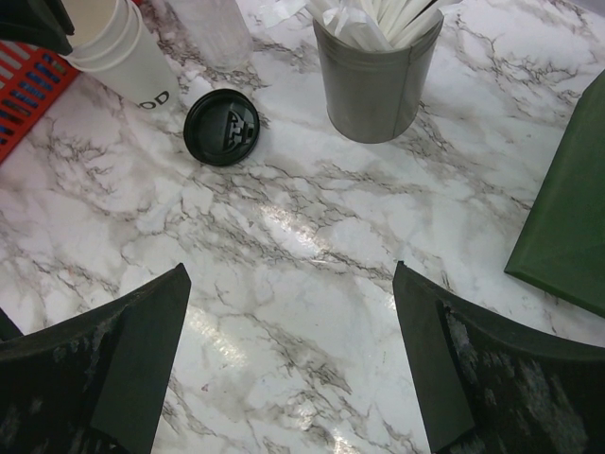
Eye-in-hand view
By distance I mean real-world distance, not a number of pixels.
The estimated distance from the spot at pixel (283, 435) to the spot at pixel (47, 226) is 0.382 m.
The estimated distance from the spot at pixel (573, 356) to the spot at pixel (500, 87) is 0.436 m.
The estimated distance from the spot at pixel (91, 375) to the spot at pixel (341, 61) is 0.283 m.
In camera coordinates, the spot at pixel (500, 87) has a depth of 0.416 m.
The range offset of the spot at pixel (341, 61) beyond the spot at pixel (573, 356) is 0.236 m.
Looking at the spot at pixel (283, 435) and the spot at pixel (409, 309), the one further back is the spot at pixel (283, 435).
The camera sees the spot at pixel (47, 226) at a depth of 0.465 m.
